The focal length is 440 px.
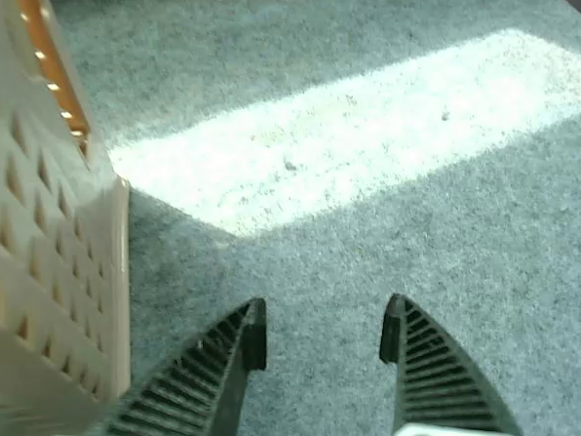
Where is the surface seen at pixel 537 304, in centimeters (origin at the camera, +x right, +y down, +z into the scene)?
(13.4, 4.7, 23.7)

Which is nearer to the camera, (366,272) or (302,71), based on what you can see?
(366,272)

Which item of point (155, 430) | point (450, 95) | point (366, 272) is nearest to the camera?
point (155, 430)

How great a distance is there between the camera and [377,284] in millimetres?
234

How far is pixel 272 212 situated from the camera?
0.252 metres

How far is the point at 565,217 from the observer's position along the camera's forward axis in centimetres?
27.3

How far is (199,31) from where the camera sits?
329 mm

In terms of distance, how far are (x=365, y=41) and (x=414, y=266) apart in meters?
0.190

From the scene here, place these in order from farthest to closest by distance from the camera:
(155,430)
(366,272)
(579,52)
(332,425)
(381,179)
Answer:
(579,52) → (381,179) → (366,272) → (332,425) → (155,430)

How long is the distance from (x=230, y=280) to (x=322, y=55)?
0.615 feet

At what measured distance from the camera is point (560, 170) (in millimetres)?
294

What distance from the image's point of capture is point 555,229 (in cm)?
26.7

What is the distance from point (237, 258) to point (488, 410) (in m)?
0.165

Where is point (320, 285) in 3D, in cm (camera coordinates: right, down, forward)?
(1.6, 3.5, 23.0)

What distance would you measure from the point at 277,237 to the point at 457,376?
0.159m

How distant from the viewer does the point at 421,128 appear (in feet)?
0.987

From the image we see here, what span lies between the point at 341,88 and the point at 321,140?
0.175 ft

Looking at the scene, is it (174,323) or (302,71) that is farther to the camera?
(302,71)

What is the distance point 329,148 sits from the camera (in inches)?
11.10

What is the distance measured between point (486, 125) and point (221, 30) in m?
0.205

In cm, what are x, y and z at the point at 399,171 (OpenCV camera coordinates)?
(6.9, -3.0, 27.8)

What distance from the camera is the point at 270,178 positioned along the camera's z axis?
0.868 ft

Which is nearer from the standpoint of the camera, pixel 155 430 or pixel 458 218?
pixel 155 430
